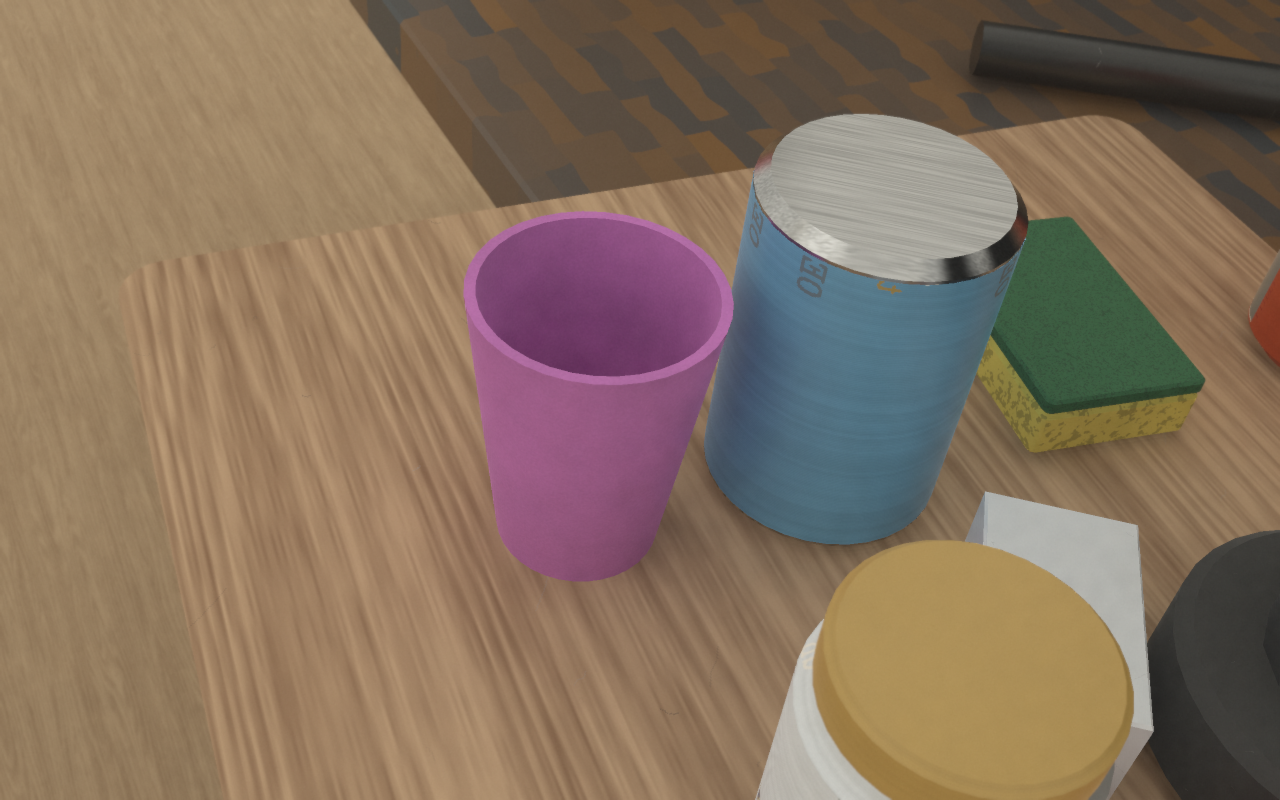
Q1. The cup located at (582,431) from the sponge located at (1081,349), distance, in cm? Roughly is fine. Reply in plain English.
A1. The straight-line distance between the cup located at (582,431) and the sponge located at (1081,349) is 20 centimeters.

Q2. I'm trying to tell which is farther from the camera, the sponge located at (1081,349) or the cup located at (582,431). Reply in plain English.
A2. Between the sponge located at (1081,349) and the cup located at (582,431), the object deeper in the scene is the sponge.

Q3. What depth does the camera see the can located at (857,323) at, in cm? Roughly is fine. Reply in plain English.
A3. From the look of it, the can located at (857,323) is 35 centimeters from the camera.

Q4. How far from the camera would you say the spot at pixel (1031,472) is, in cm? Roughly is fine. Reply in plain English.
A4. Measured from the camera, the spot at pixel (1031,472) is 44 centimeters away.

